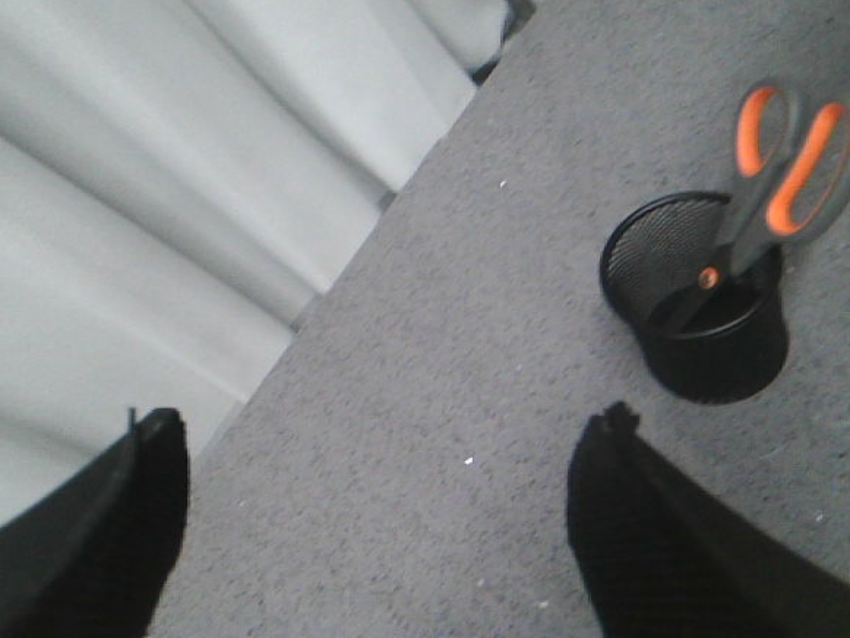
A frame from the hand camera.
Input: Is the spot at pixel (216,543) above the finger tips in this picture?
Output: No.
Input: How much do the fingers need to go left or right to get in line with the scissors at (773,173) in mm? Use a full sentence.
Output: Measured sideways from the fingers, the position of the scissors at (773,173) is 191 mm to the right.
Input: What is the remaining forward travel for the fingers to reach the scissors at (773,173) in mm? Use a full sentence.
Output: For the fingertips to be even with the scissors at (773,173), the arm must advance 242 mm.
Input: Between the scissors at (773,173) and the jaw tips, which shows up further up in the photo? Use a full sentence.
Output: The scissors at (773,173) is further up in the photo.
